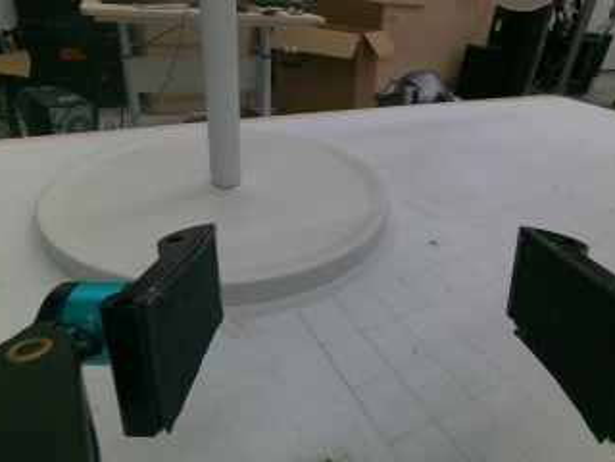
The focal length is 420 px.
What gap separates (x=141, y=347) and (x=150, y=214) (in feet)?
0.610

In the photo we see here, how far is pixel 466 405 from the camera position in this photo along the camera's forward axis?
153 millimetres

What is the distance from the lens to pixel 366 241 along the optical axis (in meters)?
0.227

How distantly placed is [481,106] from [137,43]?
73.99 inches

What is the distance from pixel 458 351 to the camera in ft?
0.576

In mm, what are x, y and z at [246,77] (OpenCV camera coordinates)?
(-291, -740, 2031)

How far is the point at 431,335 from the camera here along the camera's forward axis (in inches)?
7.21

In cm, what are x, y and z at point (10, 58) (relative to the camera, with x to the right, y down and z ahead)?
(-154.1, -89.5, 222.0)

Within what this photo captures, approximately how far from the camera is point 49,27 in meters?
2.285

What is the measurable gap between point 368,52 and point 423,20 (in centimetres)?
85.2

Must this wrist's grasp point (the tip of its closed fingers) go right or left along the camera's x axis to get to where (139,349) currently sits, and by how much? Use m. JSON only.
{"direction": "left", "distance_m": 0.042}

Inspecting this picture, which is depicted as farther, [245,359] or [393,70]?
[393,70]

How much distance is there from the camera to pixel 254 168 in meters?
0.301

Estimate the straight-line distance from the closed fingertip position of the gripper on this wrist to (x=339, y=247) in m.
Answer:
0.108

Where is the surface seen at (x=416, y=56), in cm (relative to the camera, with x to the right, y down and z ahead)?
(75.6, -120.8, 285.9)

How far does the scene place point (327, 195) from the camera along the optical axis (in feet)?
0.891

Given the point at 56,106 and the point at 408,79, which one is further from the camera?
the point at 408,79

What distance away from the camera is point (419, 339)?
180mm

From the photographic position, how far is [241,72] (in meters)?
2.020

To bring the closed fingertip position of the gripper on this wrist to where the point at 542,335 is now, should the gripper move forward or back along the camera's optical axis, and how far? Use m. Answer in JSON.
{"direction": "back", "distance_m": 0.023}

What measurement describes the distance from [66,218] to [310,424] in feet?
0.580

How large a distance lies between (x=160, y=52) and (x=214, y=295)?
2.288 m

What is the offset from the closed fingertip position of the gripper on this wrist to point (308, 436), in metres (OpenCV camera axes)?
(-0.014, 0.062, 0.028)

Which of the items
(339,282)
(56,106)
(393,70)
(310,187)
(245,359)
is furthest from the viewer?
(393,70)

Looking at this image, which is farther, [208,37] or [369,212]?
[369,212]

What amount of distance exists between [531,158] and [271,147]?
0.804 ft

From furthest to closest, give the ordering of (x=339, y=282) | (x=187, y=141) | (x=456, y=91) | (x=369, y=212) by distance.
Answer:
(x=456, y=91)
(x=187, y=141)
(x=369, y=212)
(x=339, y=282)
